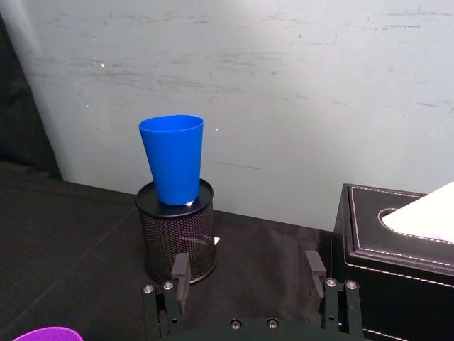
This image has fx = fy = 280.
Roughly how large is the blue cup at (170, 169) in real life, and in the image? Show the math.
Real span: about 9.5 cm
Endpoints: (170, 116), (170, 204)
Apparent span = 204 - 116 = 88 px
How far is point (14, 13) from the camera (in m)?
0.75
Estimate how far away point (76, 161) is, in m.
0.92
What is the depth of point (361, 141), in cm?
57.9
